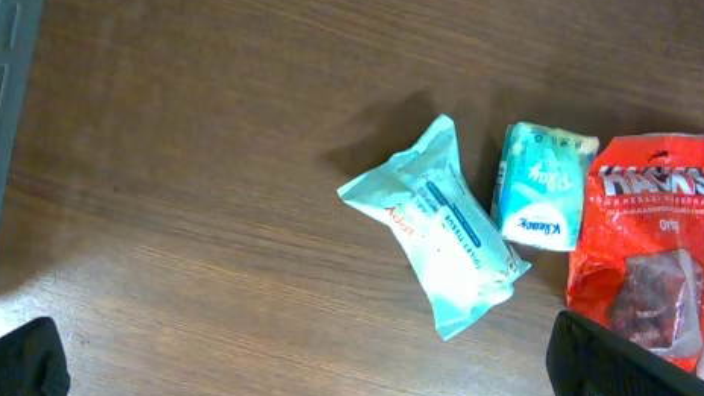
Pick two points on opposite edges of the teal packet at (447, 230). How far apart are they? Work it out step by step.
Real size ≈ 11.7 cm
Opposite edges: (393, 155), (500, 303)
Size in the image = √((500 - 393)² + (303 - 155)²) = 183 px
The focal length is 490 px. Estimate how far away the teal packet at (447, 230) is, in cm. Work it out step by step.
Distance = focal length · real size / size in the image = 490 · 11.7 / 183 = 31.3 cm
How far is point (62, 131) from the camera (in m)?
0.347
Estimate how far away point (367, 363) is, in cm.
35.7
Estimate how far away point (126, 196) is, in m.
0.350
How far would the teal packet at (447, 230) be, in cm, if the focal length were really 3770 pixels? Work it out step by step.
Distance = focal length · real size / size in the image = 3770 · 11.7 / 183 = 241.0 cm
